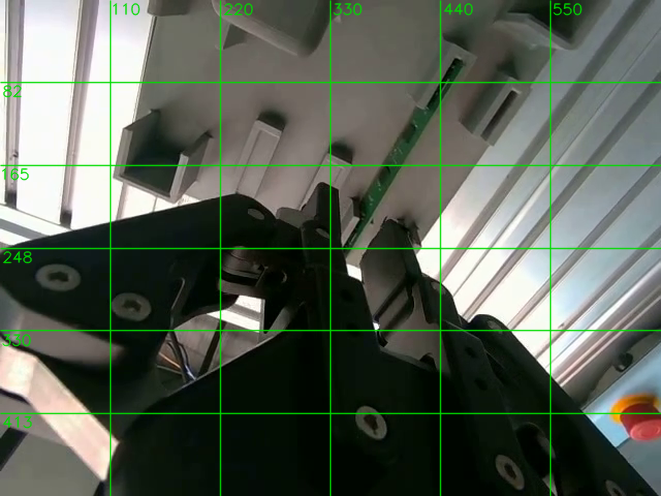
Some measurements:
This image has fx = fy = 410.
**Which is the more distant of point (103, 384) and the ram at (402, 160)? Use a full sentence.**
Seen from the camera, of point (103, 384) and the ram at (402, 160) the further one is the ram at (402, 160).

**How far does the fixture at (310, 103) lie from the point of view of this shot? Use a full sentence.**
The camera sees the fixture at (310, 103) at a depth of 25 centimeters.

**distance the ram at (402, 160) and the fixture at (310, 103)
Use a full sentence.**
The vector from the ram at (402, 160) to the fixture at (310, 103) has a length of 6 centimeters.

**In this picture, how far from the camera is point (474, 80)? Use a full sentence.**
From where the picture was taken, point (474, 80) is about 24 centimeters away.

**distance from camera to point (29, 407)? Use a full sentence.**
The camera is separated from point (29, 407) by 7 centimeters.

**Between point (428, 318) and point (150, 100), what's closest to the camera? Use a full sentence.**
Of point (428, 318) and point (150, 100), the camera is closer to point (428, 318).

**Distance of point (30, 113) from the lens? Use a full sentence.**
The range from the camera to point (30, 113) is 26 centimeters.

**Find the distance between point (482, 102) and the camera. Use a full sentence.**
Point (482, 102) is at a depth of 23 centimeters.

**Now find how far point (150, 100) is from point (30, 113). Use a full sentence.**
The 3D distance between point (30, 113) and point (150, 100) comes to 9 centimeters.

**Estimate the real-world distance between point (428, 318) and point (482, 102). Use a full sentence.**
Measured point to point, point (428, 318) and point (482, 102) are 17 centimeters apart.

